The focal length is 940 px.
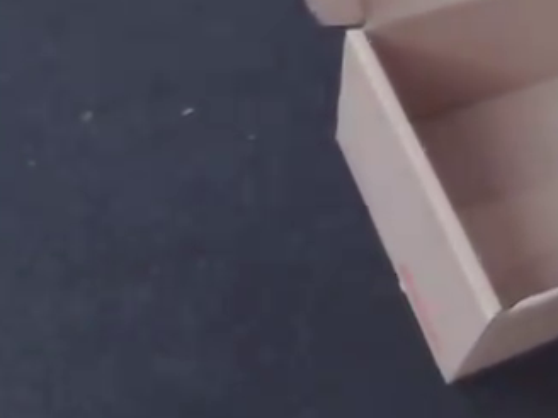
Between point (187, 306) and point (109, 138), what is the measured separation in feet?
0.30

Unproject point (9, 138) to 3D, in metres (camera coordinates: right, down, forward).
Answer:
(-0.131, -0.033, 0.439)

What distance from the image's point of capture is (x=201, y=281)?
0.41 meters

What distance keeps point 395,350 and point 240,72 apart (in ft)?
0.51

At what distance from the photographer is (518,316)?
1.053 ft

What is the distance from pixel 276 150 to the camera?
43.6cm

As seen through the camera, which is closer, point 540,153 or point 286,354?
point 286,354

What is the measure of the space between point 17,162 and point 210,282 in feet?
0.37

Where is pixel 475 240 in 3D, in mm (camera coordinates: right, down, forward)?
(87, 14, 414)

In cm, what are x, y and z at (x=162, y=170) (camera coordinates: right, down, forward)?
(-5.4, -1.7, 43.1)

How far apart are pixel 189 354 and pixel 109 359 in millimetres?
35

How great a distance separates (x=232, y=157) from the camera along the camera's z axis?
435 mm

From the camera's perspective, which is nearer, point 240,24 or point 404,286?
point 404,286

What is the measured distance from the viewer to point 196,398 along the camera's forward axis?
0.39 meters

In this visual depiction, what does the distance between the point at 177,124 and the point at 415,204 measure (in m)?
0.14

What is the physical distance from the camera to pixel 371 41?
360mm

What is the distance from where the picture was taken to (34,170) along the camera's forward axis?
431 mm

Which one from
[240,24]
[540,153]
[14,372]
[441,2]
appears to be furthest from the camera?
[240,24]

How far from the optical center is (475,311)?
32.2 cm

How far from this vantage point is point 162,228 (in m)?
0.42

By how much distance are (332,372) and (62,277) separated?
0.13m

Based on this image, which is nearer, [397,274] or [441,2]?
[441,2]

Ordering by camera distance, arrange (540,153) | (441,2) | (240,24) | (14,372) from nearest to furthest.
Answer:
(441,2) → (14,372) → (540,153) → (240,24)
